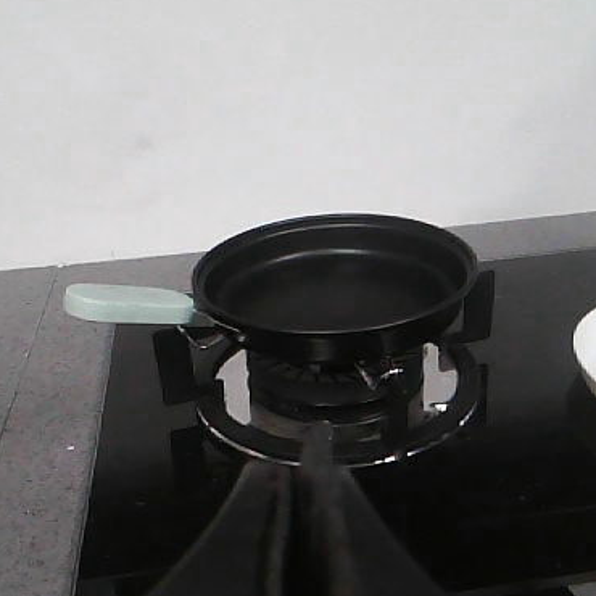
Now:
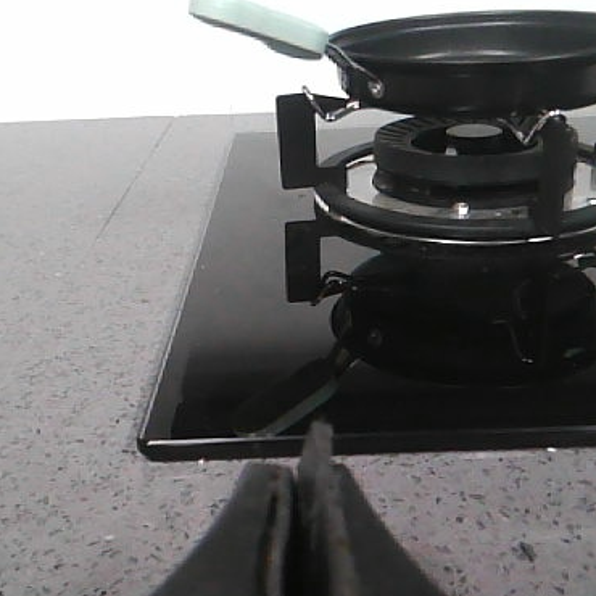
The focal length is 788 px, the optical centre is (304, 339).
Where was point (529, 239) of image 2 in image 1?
[381, 460]
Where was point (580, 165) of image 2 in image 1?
[430, 348]
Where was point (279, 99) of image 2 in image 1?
[155, 334]
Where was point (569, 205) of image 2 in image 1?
[417, 414]
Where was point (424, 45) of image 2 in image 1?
[285, 246]
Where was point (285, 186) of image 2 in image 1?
[167, 403]
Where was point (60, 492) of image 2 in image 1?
out of view
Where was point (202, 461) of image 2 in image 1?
out of view
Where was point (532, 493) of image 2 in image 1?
out of view
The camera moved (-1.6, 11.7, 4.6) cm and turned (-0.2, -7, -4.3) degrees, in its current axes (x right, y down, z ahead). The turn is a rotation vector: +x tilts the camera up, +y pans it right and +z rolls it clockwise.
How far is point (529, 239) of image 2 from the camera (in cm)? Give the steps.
Same point in image 1: (381, 460)
Lens distortion: small
Without the rotation = (381, 460) rotated by (0.2, 7, 4.3) degrees = (470, 469)
Shift in y = 469 - 239 = 230 px
Pixels from centre = 469 - 339 = 130 px
Depth = (focal length × move down - pixels from centre × move ahead) / shift = (788 × 11.7 - 130 × 4.6) / 230 = (9219.6 - 598) / 230 = 8621.6 / 230 = 37.5 cm
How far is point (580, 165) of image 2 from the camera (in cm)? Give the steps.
Same point in image 1: (430, 348)
Lens distortion: small
Without the rotation = (430, 348) rotated by (0.2, 7, 4.3) degrees = (530, 359)
Shift in y = 359 - 165 = 194 px
Pixels from centre = 359 - 339 = 20 px
Depth = (focal length × move down - pixels from centre × move ahead) / shift = (788 × 11.7 - 20 × 4.6) / 194 = (9219.6 - 92) / 194 = 9127.6 / 194 = 47.0 cm
